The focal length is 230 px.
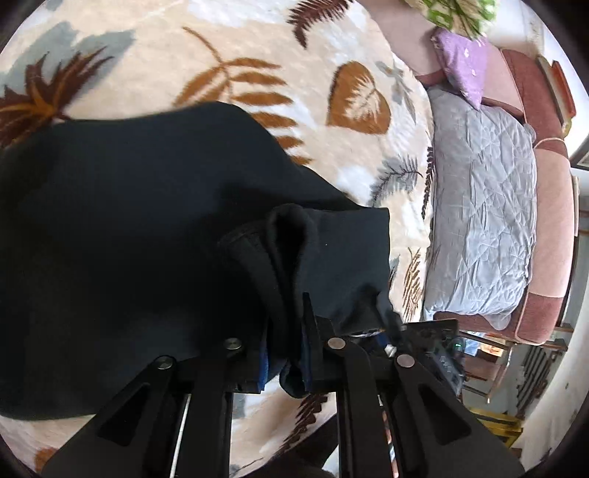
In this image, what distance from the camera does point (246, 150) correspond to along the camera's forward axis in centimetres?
12.1

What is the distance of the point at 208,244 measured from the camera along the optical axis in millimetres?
116

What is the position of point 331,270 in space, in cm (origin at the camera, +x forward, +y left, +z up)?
(15.0, -3.3, -2.0)

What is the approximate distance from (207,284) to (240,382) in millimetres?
66

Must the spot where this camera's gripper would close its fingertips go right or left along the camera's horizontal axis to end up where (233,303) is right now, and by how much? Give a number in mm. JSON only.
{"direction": "left", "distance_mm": 29}

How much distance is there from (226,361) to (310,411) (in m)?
0.227

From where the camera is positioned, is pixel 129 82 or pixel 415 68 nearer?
pixel 129 82

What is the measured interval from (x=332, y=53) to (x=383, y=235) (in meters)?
0.207

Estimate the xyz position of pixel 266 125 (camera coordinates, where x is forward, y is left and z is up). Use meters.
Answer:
(0.146, 0.012, 0.083)

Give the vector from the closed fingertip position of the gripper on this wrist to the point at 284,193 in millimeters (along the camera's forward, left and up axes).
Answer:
(11, -1, 65)

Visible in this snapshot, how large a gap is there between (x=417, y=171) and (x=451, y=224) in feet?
0.584

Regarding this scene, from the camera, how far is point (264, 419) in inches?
6.68

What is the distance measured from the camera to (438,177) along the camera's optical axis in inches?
17.16

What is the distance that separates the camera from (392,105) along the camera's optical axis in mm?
281

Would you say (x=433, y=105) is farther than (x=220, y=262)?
Yes

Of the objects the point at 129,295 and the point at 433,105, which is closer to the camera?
the point at 129,295

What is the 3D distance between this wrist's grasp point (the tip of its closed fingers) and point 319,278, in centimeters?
2.8

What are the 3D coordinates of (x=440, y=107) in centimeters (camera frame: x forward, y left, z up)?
(38.8, -39.3, 33.6)

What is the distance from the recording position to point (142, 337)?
96mm

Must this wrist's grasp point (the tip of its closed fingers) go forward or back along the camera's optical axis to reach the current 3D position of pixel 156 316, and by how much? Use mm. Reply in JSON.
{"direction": "back", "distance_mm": 29}

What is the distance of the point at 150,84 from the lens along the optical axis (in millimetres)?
89

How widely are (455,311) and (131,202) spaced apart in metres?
0.628

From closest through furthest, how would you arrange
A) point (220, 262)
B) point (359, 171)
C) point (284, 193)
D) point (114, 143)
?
point (114, 143), point (220, 262), point (284, 193), point (359, 171)

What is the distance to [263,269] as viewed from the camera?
110 millimetres

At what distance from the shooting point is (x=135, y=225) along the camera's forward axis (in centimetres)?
9.2

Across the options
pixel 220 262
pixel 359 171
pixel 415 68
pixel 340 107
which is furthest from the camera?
pixel 415 68

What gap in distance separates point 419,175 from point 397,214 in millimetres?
140
